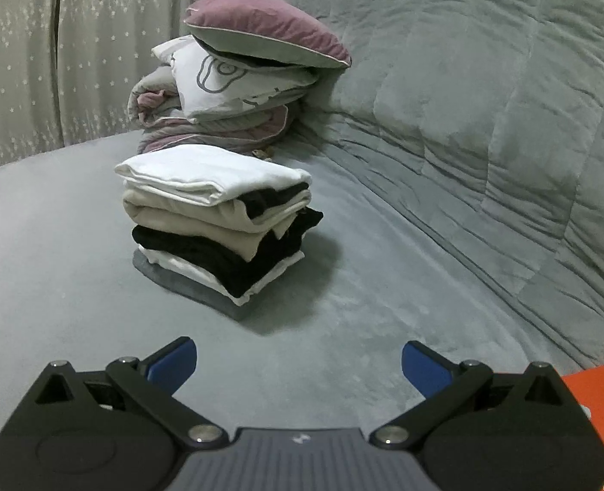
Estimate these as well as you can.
How far off is the point at (260,341) from whoever took this picture? A rough figure will do. Answer in a sentence.
Answer: The point at (260,341) sits about 307 millimetres away.
Is the camera closer to the point at (186,209) than to the point at (291,32)? Return a boolean.
Answer: true
i need the depth for the point at (95,328)
A rough figure will do. Tell me briefly.
Answer: Roughly 296 millimetres.
